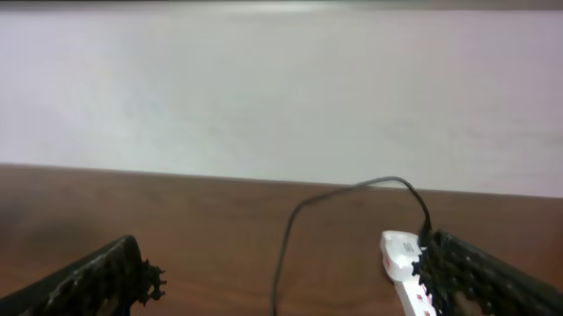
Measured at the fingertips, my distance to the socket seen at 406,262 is 0.299 m.
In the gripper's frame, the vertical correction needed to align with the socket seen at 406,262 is 0.183 m down.
